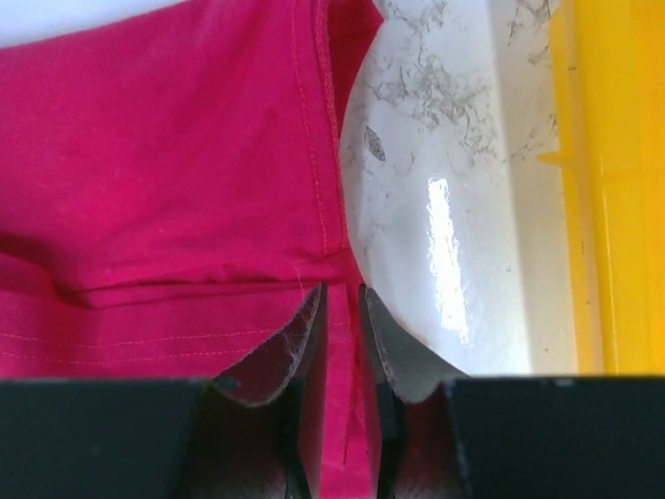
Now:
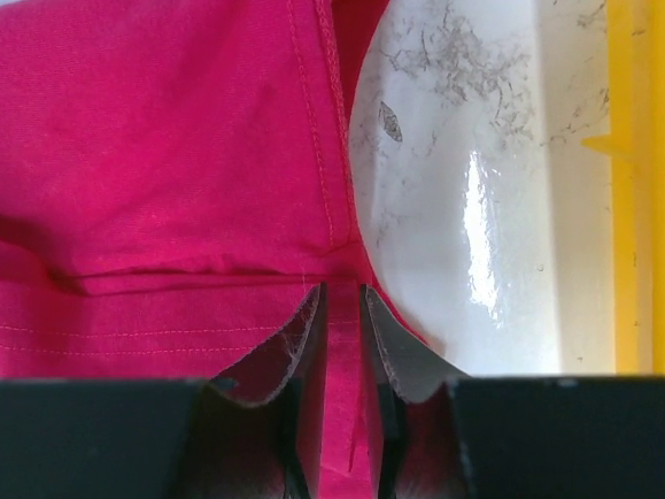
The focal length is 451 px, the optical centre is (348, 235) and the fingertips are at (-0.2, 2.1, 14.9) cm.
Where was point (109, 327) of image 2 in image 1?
[115, 336]
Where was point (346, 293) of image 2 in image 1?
[339, 296]
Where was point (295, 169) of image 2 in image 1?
[294, 184]
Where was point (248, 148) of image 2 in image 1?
[252, 166]
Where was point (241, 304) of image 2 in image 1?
[242, 310]
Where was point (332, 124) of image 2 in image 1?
[327, 144]
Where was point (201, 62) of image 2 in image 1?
[211, 92]
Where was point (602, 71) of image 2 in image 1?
[550, 100]
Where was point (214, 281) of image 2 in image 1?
[216, 289]
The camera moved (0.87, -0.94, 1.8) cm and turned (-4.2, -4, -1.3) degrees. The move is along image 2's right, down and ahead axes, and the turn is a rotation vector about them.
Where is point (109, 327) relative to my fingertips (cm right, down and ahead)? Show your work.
In image 1: (115, 336)
Lens distortion: small
Without the rotation = (115, 336) rotated by (4.2, 4, 1.3) degrees = (155, 294)
Shift in x = 155 − 109 = 46 px
Pixels from centre = 155 − 348 = -193 px
Depth = (focal length × move right − pixels from centre × move ahead) / shift = (451 × 0.87 − (-193) × 1.8) / 46 = (392.37 − (-347.4)) / 46 = 739.77 / 46 = 16.1 cm
Right of the camera = (x − centre x) × depth / focal length = (109 − 348) × 16.1 / 451 = -8.5 cm
Down from the camera = (y − centre y) × depth / focal length = (327 − 235) × 16.1 / 451 = 3.3 cm
Offset = (right, down, depth) − fingertips = (-8.5, 3.3, 16.1) − (-0.2, 2.1, 14.9) = (-8.3, 1.2, 1.2) cm
Would closing now pinch that exact spot? no
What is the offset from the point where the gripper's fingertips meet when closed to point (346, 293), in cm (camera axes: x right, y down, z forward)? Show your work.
In image 1: (339, 296)
Lens distortion: small
Without the rotation = (339, 296) rotated by (4.2, 4, 1.3) degrees = (369, 263)
Shift in y = 263 − 293 = -30 px
Pixels from centre = 263 − 235 = 28 px
Depth = (focal length × move down − pixels from centre × move ahead) / shift = (451 × (-0.94) − 28 × 1.8) / (-30) = (-423.94 − 50.4) / (-30) = -474.34 / (-30) = 15.8 cm
Right of the camera = (x − centre x) × depth / focal length = (346 − 348) × 15.8 / 451 = -0.1 cm
Down from the camera = (y − centre y) × depth / focal length = (293 − 235) × 15.8 / 451 = 2.0 cm
Offset = (right, down, depth) − fingertips = (-0.1, 2.0, 15.8) − (-0.2, 2.1, 14.9) = (0.1, -0.1, 0.9) cm
Would closing now pinch that exact spot? maybe
